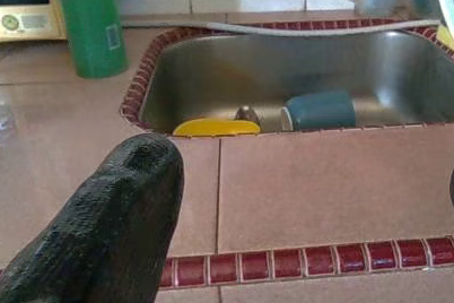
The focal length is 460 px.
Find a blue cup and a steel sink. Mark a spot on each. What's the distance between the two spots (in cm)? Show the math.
Blue cup: pixel (319, 109), depth ≈ 64.8 cm
Steel sink: pixel (316, 75), depth ≈ 72.8 cm
Offset in the image plane ≈ 5.7 cm
Depth offset = 72.8 - 64.8 = 8.0 cm
Straight-line distance = √(offset in the image plane² + depth offset²) = √(5.7² + 8.0²) = 9.8 cm
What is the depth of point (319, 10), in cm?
76.5
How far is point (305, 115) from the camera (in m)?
0.644
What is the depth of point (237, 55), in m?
0.694
